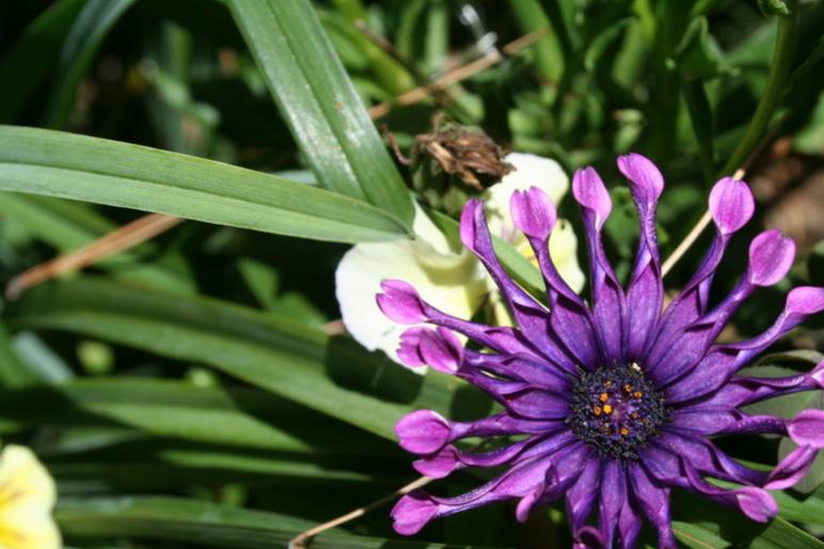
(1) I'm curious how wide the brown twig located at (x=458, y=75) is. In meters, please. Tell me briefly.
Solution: The brown twig located at (x=458, y=75): about 0.002 m.
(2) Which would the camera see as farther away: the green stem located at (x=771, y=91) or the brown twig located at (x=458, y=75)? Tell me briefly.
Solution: the brown twig
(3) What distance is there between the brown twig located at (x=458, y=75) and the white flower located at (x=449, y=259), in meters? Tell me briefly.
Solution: Around 0.065 m.
